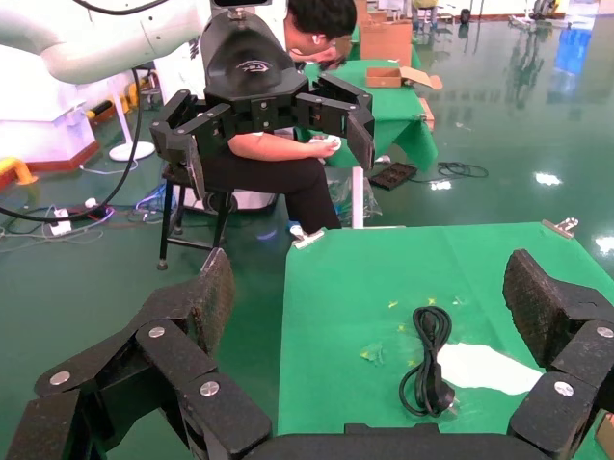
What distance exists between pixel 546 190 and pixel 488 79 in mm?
2052

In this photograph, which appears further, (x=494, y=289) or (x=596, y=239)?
(x=596, y=239)

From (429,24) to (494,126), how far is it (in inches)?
123.32

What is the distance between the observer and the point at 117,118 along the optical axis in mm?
3517

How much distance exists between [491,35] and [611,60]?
151.8cm

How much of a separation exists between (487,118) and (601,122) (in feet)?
2.669

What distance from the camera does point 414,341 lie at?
0.646 meters

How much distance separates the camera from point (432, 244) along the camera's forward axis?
84.9 centimetres

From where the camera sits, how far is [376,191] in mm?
2341

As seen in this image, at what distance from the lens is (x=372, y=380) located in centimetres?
59.5

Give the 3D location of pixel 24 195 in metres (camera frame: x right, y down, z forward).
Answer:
(-1.684, -0.204, 2.635)

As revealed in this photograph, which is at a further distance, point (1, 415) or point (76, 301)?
point (76, 301)

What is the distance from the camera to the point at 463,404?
1.787 feet

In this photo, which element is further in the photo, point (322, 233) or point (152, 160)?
point (152, 160)

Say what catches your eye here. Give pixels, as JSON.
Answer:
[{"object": "thick black power cord", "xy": [428, 361]}]

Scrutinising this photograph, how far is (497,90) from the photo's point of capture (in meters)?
3.575

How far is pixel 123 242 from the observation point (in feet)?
7.048

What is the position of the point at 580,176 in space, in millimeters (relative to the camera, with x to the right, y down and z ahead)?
(1585, -311, 2310)
